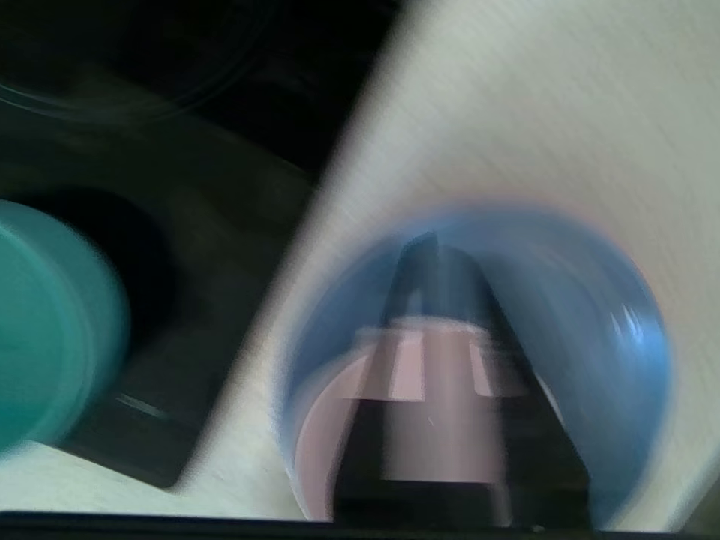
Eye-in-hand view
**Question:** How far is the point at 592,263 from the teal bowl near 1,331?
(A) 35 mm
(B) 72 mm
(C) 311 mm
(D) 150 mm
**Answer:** (C) 311 mm

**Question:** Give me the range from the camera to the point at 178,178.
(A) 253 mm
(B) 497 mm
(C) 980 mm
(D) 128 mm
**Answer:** (A) 253 mm

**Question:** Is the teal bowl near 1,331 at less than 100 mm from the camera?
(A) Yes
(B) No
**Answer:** (B) No

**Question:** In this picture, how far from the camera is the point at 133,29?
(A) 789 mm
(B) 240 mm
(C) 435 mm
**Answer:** (B) 240 mm

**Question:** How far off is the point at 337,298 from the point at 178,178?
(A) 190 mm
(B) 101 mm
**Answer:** (B) 101 mm

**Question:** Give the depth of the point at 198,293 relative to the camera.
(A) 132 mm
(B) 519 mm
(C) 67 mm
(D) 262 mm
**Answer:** (D) 262 mm

